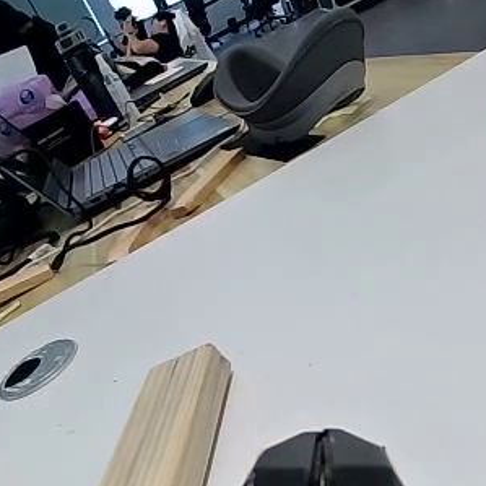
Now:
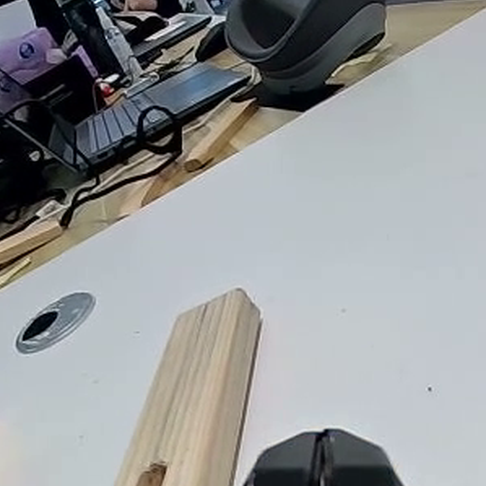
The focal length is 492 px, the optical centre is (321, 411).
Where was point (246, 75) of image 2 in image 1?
[235, 124]
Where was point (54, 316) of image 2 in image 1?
[37, 362]
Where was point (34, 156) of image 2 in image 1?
[31, 198]
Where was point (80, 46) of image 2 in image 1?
[80, 91]
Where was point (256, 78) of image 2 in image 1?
[244, 128]
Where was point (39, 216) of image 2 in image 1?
[31, 260]
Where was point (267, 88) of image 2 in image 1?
[253, 138]
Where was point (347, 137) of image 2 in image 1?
[324, 189]
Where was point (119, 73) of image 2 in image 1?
[117, 117]
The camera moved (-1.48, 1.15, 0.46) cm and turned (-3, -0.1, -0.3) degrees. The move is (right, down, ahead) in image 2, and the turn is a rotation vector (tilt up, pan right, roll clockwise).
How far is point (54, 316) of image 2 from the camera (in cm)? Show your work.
Same point in image 1: (37, 362)
Lens distortion: small
With the camera's turn undone = (37, 362) rotated by (3, 0.1, 0.3) degrees = (37, 334)
Disparity in y = 334 - 316 = 18 px
Pixels from centre = 334 - 411 = -77 px
Depth = (focal length * move down - pixels from centre * move ahead) / disparity = (492 * 1.15 - (-77) * 0.46) / 18 = (565.8 - (-35.42)) / 18 = 601.22 / 18 = 33.4 cm
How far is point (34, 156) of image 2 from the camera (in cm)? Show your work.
Same point in image 1: (31, 198)
Lens distortion: small
With the camera's turn undone = (31, 198) rotated by (3, 0.1, 0.3) degrees = (26, 165)
Disparity in y = 165 - 156 = 9 px, too small to triangulate
Depth ~ 71.5 cm
